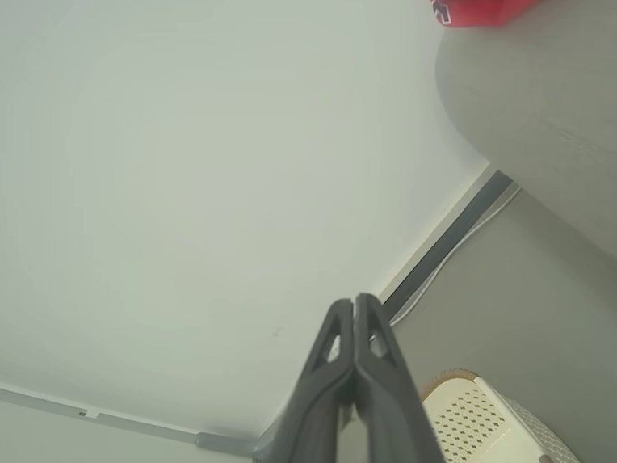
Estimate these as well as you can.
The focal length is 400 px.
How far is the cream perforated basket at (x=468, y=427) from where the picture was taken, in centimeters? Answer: I'd estimate 52.4 cm.
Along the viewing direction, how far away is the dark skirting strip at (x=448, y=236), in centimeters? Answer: I'd say 81.7 cm.
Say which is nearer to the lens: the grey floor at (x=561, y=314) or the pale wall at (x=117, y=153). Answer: The grey floor is nearer.
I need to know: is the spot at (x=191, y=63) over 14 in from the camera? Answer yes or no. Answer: yes
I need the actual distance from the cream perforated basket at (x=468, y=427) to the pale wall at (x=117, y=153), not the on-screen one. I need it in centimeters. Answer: I get 68.8 cm.
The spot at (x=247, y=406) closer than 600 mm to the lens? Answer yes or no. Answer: no
